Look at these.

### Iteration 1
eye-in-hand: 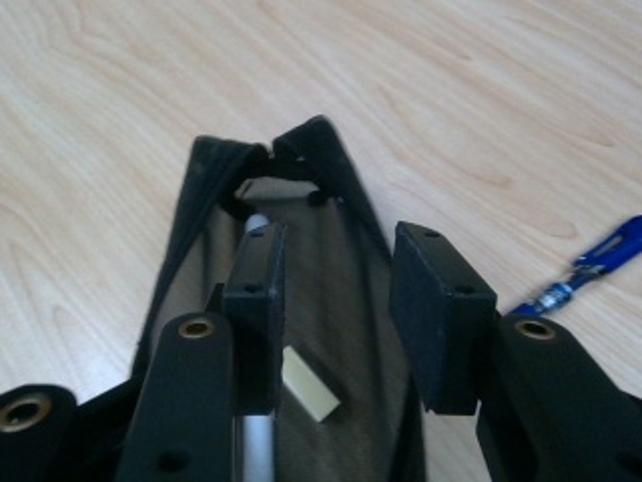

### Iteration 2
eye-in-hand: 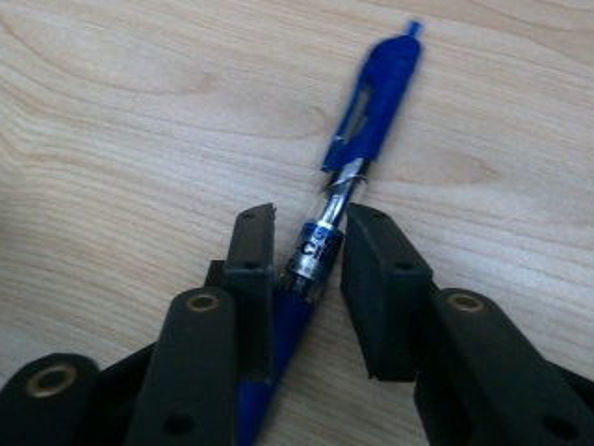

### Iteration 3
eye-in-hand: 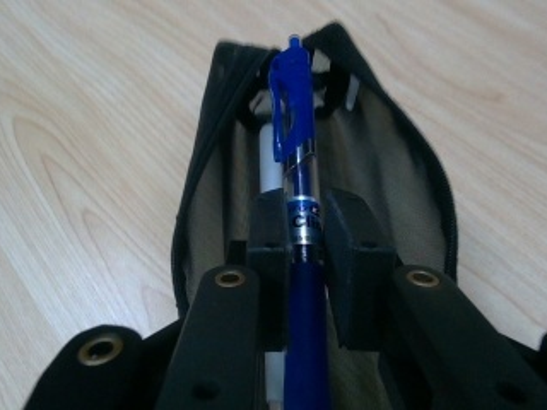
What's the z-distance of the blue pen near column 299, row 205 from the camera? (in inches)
~4.4 in
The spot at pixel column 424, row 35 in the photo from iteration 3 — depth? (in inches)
~9.6 in
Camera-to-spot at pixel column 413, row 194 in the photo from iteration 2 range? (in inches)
~4.7 in
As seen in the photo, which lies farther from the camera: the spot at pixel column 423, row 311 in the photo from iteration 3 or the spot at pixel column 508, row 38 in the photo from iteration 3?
the spot at pixel column 508, row 38 in the photo from iteration 3
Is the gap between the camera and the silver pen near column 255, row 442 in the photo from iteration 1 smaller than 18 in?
yes
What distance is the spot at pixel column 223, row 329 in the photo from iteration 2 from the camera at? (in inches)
~2.4 in
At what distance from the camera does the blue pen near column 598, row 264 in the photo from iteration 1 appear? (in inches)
~8.6 in
